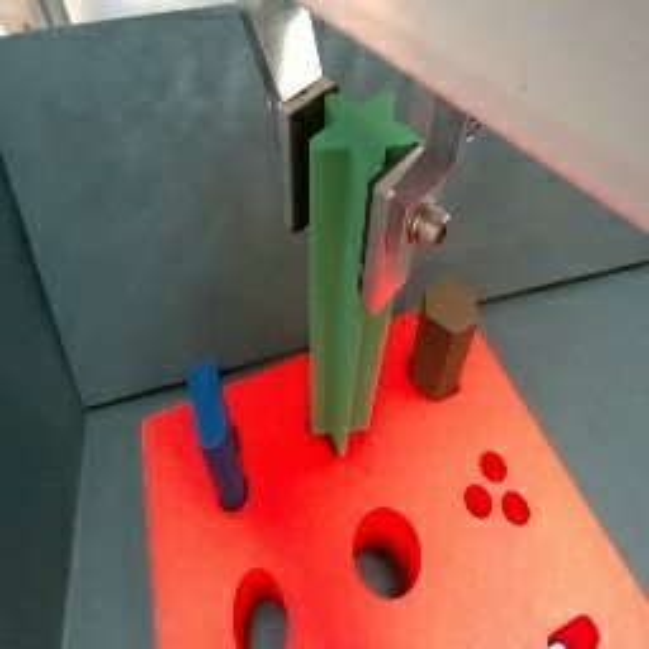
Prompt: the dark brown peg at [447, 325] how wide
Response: Probably around 29 mm.

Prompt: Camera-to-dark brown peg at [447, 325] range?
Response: 218 mm from the camera.

